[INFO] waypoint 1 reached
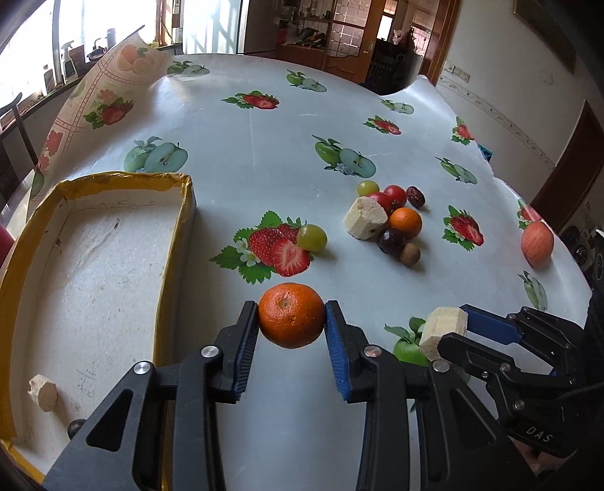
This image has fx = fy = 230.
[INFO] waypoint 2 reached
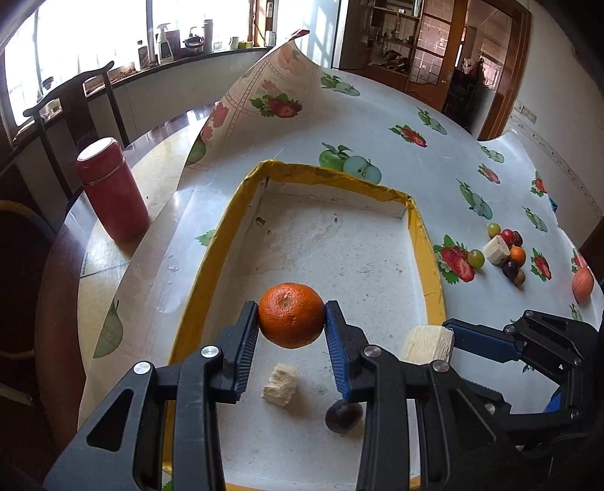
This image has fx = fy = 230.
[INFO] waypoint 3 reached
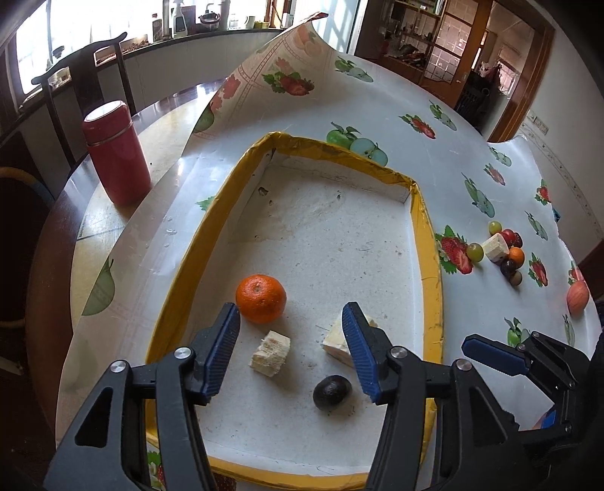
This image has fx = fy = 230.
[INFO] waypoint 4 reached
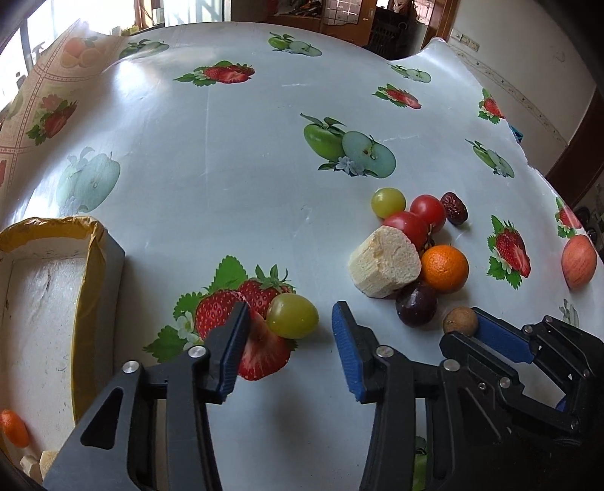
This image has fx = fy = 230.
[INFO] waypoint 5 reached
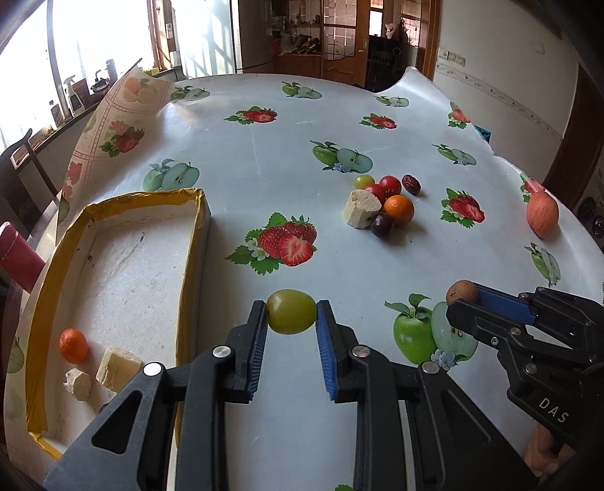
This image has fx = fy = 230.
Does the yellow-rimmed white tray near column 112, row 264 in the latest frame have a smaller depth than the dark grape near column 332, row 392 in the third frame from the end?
No
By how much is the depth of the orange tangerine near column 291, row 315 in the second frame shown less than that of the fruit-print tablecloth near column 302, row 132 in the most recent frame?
9.5 in
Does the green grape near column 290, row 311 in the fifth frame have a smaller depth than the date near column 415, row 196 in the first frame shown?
Yes
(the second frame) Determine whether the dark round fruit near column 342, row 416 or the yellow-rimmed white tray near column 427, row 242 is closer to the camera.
The dark round fruit
